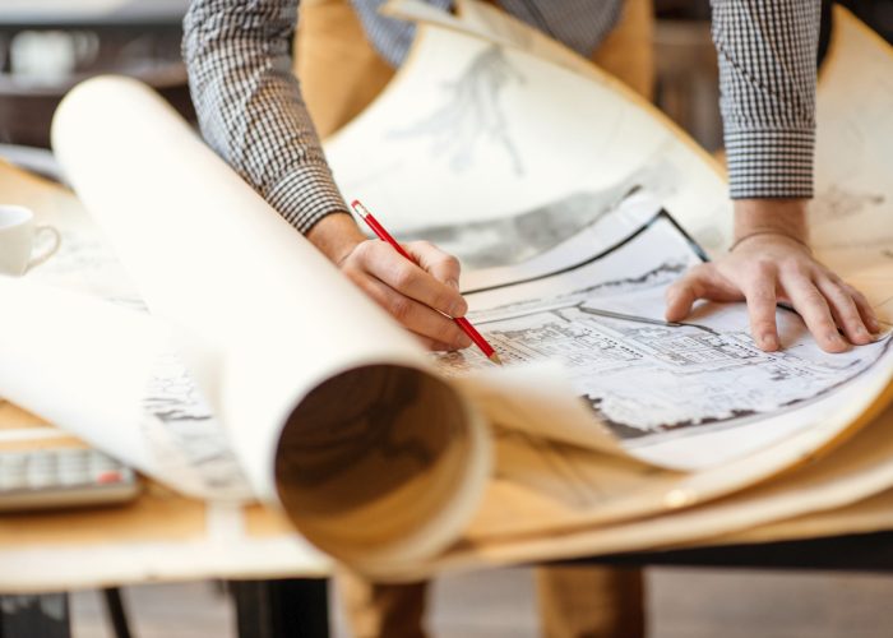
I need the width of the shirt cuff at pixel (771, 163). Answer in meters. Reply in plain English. Probably around 0.08 meters.
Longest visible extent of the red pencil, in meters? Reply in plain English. I'd say 0.18 meters.
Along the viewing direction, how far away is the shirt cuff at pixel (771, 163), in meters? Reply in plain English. About 1.55 meters from the camera.
